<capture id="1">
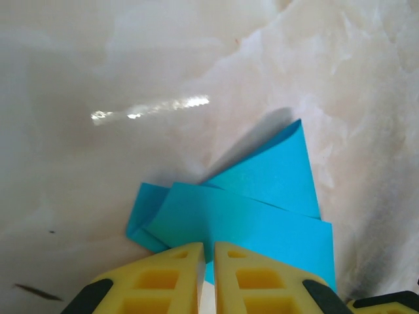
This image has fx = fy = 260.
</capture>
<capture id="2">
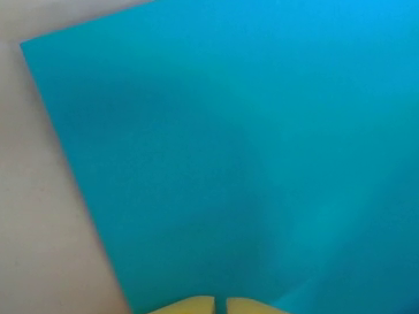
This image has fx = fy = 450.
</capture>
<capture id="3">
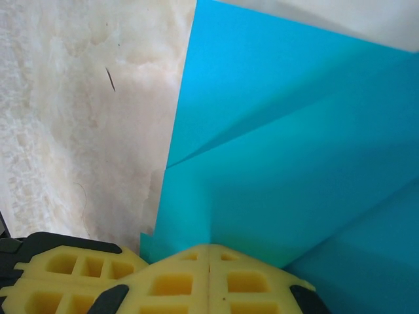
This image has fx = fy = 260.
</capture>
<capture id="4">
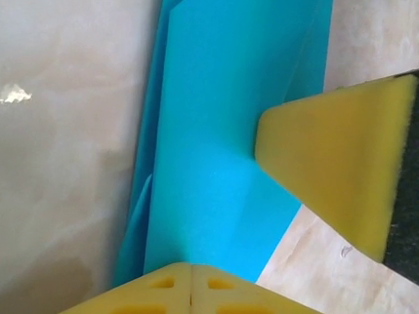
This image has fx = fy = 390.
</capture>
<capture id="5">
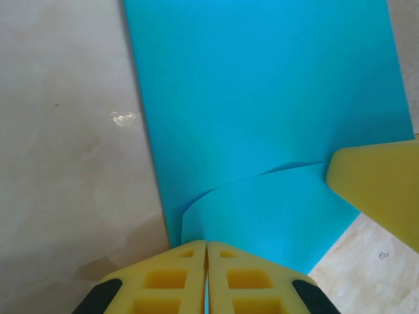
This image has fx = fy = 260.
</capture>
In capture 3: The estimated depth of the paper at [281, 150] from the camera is 6.7 cm.
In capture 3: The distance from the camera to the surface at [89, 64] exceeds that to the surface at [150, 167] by 2.4 cm.
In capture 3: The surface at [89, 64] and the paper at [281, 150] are 12.1 cm apart.
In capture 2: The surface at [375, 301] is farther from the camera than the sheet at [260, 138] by 2.5 cm.
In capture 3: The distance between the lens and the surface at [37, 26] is 18.5 cm.
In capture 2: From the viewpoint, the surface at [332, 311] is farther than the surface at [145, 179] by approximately 2.7 cm.
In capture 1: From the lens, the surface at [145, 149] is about 7.3 cm away.
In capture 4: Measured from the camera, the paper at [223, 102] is 11.3 cm away.
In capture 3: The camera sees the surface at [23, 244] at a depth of 11.6 cm.
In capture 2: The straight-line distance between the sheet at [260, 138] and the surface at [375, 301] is 5.7 cm.
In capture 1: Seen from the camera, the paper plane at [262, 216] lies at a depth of 10.3 cm.
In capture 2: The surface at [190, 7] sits 7.8 cm from the camera.
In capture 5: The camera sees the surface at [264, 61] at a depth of 9.3 cm.
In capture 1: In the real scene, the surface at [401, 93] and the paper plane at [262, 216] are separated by 13.0 cm, point to point.
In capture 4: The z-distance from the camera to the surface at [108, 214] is 9.0 cm.
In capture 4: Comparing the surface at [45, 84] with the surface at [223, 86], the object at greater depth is the surface at [223, 86].
